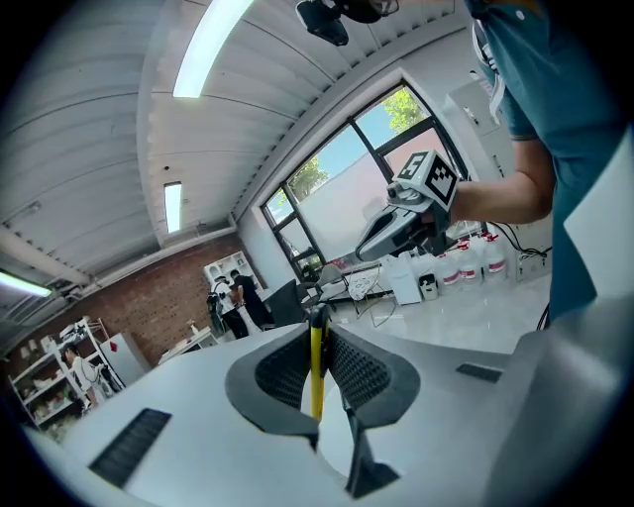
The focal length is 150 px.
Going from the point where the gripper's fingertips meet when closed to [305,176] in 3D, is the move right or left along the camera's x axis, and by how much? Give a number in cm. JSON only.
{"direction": "left", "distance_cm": 31.1}

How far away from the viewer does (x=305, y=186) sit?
3.03 meters

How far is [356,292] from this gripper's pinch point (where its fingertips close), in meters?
2.03

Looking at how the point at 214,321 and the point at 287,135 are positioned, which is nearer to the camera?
the point at 287,135

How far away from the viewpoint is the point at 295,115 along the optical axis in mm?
1891

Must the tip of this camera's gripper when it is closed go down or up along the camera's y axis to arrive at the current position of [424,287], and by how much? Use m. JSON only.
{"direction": "down", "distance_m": 0.460}

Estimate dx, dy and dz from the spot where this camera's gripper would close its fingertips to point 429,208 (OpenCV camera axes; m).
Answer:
(0.131, -0.107, 0.051)

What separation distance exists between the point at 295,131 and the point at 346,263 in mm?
2782

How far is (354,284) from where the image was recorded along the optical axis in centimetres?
225.4

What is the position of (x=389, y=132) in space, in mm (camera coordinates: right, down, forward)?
(1094, -1863, 1843)

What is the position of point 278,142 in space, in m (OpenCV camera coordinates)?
(-0.762, -2.020, 2.353)

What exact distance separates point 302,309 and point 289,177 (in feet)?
8.95

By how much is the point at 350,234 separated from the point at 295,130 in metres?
2.15

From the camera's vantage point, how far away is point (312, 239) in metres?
3.42

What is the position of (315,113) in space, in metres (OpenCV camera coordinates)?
(-0.069, -2.137, 1.824)

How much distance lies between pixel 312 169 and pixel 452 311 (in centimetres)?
326.1

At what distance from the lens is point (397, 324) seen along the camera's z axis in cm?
169.3

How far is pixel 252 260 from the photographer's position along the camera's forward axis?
178.08 inches

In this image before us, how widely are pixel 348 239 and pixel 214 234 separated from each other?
139.49 inches

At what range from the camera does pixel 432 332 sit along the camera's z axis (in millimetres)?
1283

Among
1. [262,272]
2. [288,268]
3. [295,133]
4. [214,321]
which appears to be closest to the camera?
[295,133]

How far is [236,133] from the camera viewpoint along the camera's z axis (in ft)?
5.37

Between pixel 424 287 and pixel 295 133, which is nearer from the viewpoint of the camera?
pixel 424 287

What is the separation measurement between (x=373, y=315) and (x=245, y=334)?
9.223ft

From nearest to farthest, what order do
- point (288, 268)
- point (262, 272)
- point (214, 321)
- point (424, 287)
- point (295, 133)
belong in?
point (424, 287)
point (295, 133)
point (214, 321)
point (288, 268)
point (262, 272)

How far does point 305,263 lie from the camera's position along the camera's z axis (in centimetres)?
384.5

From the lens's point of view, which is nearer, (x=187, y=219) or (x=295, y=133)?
(x=295, y=133)
